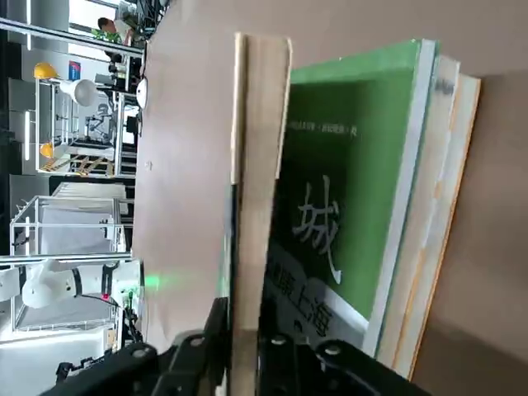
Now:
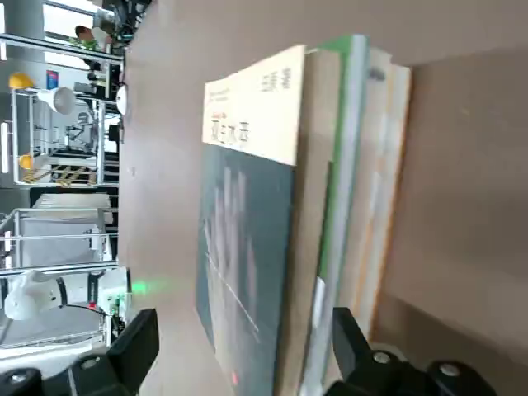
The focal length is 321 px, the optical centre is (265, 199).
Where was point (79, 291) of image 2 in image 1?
[93, 282]
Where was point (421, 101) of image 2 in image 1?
[490, 118]
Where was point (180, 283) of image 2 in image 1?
[194, 284]
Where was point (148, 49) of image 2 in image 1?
[169, 42]
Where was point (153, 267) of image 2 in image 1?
[167, 264]
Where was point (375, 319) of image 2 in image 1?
[419, 359]
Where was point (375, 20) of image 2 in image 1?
[435, 20]
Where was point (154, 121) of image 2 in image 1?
[173, 117]
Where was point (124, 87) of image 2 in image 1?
[144, 81]
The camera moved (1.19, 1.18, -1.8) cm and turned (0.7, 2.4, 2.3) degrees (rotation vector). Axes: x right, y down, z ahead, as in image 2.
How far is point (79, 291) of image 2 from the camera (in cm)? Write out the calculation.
In image 1: (93, 282)
Lens distortion: small
Without the rotation = (93, 282) rotated by (-0.7, -2.4, -2.3) degrees = (78, 296)
Disparity in y = 296 - 291 = 5 px, too small to triangulate
Depth: about 120.8 cm
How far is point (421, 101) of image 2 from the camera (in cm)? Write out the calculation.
In image 1: (490, 118)
Lens distortion: small
Without the rotation = (490, 118) rotated by (-0.7, -2.4, -2.3) degrees = (467, 116)
Disparity in x = 467 - 421 = 46 px
Pixels from centre = 467 - 265 = 202 px
Depth = (focal length * move right - pixels from centre * move ahead) / disparity = (321 * 1.19 - 202 * (-1.8)) / 46 = (381.99 - (-363.6)) / 46 = 745.59 / 46 = 16.2 cm
